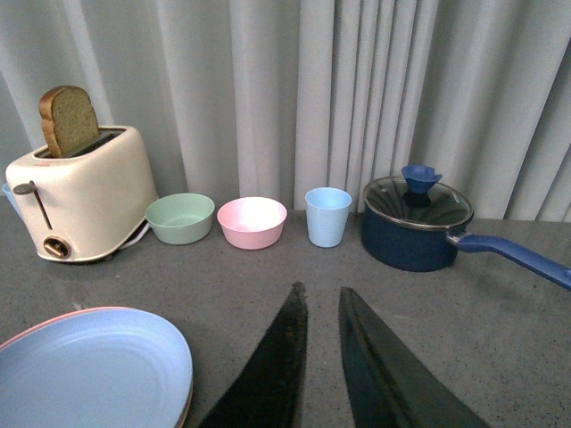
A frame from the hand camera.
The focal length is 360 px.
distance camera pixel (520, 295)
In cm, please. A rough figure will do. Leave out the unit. 50
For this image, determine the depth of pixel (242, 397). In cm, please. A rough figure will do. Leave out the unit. 6
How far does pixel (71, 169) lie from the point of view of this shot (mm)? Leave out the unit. 478
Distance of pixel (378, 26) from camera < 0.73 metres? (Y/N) Y
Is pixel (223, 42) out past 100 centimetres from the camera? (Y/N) N
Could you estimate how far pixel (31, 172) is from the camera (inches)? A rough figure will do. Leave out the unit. 19
